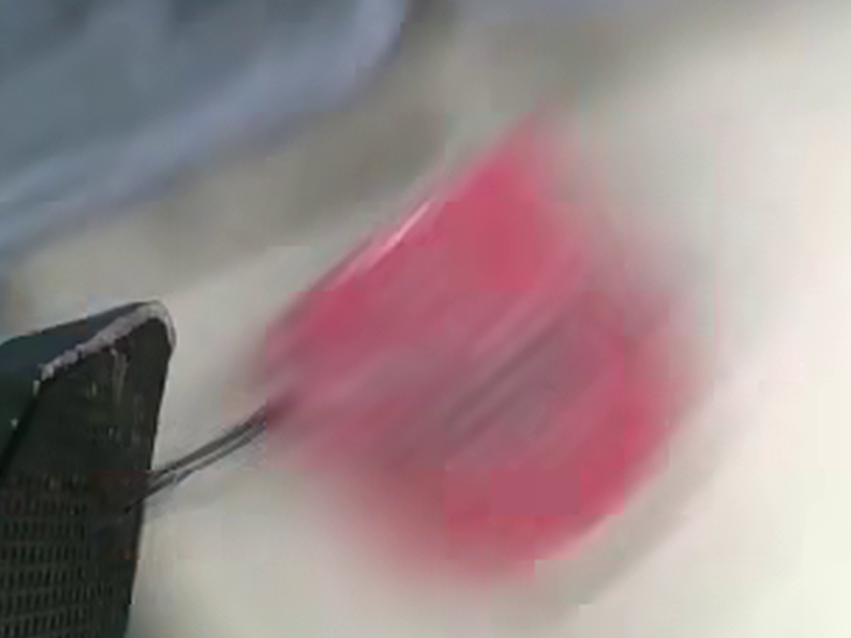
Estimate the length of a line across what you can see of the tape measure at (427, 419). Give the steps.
Real size ~ 5.6 cm
Edges: (320, 282), (535, 557)
Size in the image = sqrt((535 - 320)**2 + (557 - 282)**2) = 349 px
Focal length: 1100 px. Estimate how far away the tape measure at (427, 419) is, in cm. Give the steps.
Depth = focal length * real size / size in the image = 1100 * 5.6 / 349 = 17.7 cm
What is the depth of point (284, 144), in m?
0.175
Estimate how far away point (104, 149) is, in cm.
18.0
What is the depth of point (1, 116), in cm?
18.5
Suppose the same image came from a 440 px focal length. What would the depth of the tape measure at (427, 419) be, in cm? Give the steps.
Depth = focal length * real size / size in the image = 440 * 5.6 / 349 = 7.1 cm
